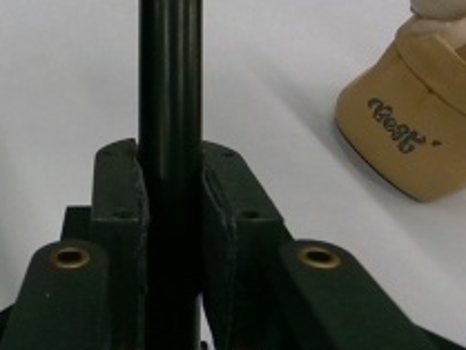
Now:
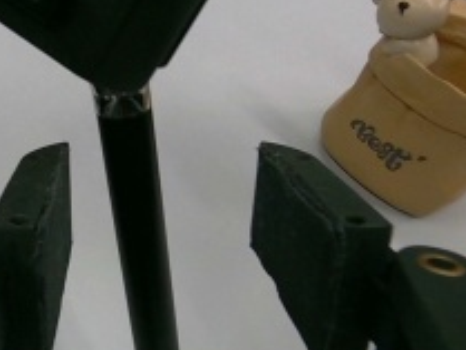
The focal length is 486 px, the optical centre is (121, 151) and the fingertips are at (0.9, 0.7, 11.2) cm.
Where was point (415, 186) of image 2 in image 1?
[425, 170]
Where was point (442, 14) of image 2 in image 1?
out of view
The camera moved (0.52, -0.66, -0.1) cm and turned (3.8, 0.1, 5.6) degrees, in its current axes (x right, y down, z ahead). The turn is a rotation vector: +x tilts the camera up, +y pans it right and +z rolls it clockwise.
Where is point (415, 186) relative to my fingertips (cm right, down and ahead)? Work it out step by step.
Same point in image 1: (425, 170)
Lens distortion: small
Corrected for the turn = (425, 170) rotated by (-3.8, -0.1, -5.6) degrees = (427, 172)
Disparity in y = 172 - 186 = -14 px
Pixels from centre = 172 - 151 = 21 px
Depth = (focal length * move down - pixels from centre * move ahead) / disparity = (486 * (-0.66) - 21 * (-0.1)) / (-14) = (-320.76 - (-2.1)) / (-14) = -318.66 / (-14) = 22.8 cm
Right of the camera = (x - centre x) * depth / focal length = (415 - 121) * 22.8 / 486 = 13.8 cm
Down from the camera = (y - centre y) * depth / focal length = (186 - 151) * 22.8 / 486 = 1.6 cm
Offset = (right, down, depth) - fingertips = (13.8, 1.6, 22.8) - (0.9, 0.7, 11.2) = (12.9, 0.9, 11.6) cm
Between the fingers? no
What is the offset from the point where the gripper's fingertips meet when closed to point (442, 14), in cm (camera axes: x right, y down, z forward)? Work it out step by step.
Same point in image 1: out of view, so can't triangulate
Estimated depth: about 20.5 cm
Right of the camera: about 13.7 cm
Down from the camera: about -5.8 cm
Offset = (right, down, depth) - fingertips = (13.7, -5.8, 20.5) - (0.9, 0.7, 11.2) = (12.8, -6.5, 9.3) cm
Between the fingers? no
